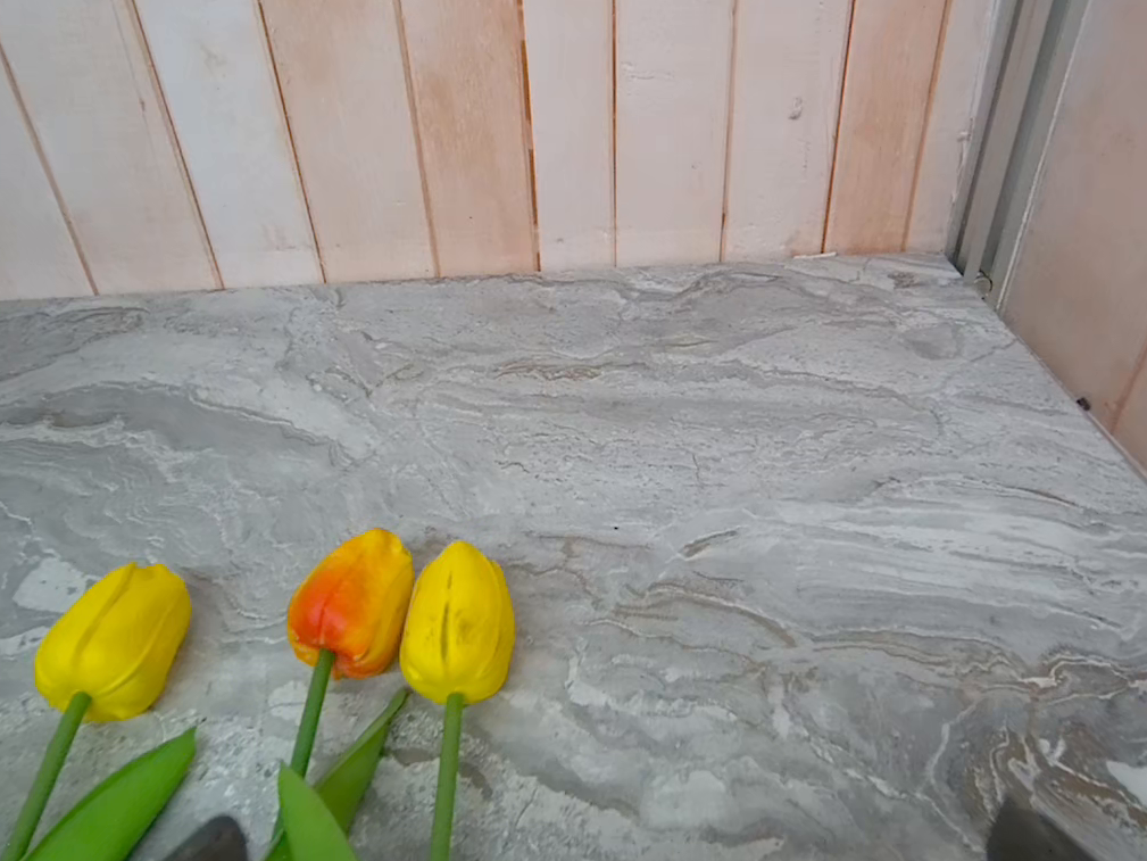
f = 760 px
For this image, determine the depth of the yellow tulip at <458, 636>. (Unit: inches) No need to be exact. approx. 9 inches
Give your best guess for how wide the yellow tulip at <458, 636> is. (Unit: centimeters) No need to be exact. approx. 3 centimeters
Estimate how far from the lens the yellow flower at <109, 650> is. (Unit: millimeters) approx. 222 millimeters
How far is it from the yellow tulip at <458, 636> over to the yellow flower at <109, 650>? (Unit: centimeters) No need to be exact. approx. 10 centimeters
